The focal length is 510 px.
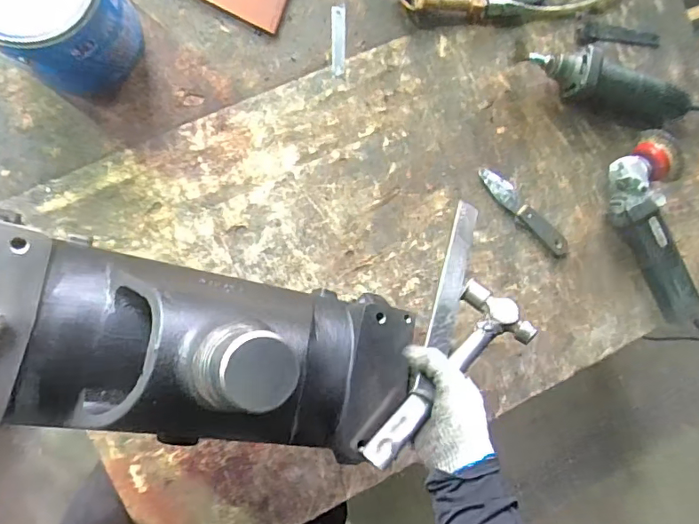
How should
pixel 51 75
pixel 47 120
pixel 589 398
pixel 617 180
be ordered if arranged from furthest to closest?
pixel 589 398
pixel 617 180
pixel 47 120
pixel 51 75

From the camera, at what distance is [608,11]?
82.4 cm

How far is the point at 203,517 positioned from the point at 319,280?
1.194 feet

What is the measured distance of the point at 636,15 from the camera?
843mm

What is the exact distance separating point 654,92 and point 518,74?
0.735 feet

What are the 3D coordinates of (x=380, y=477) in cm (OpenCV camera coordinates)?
(4.6, 31.9, 74.9)

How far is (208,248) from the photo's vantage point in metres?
0.711

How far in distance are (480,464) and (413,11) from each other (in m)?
0.614

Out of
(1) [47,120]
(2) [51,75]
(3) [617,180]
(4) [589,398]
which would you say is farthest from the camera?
(4) [589,398]

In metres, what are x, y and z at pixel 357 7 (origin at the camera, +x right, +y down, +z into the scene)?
(0.012, -0.372, 0.741)

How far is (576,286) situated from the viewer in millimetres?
809

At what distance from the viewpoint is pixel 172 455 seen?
70.5cm

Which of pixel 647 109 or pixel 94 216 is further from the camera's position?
pixel 647 109

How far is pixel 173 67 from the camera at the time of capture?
2.274 ft

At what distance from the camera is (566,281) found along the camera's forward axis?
2.640 ft

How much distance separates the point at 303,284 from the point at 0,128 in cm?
43.7

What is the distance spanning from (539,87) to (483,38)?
0.389 feet

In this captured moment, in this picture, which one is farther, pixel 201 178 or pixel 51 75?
pixel 201 178

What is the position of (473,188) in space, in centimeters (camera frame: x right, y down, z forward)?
(19.2, -11.3, 77.3)

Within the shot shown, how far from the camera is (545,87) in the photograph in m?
0.799

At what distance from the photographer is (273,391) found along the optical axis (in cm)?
31.2

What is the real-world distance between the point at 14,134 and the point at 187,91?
0.225 m

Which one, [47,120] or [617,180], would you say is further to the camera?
[617,180]
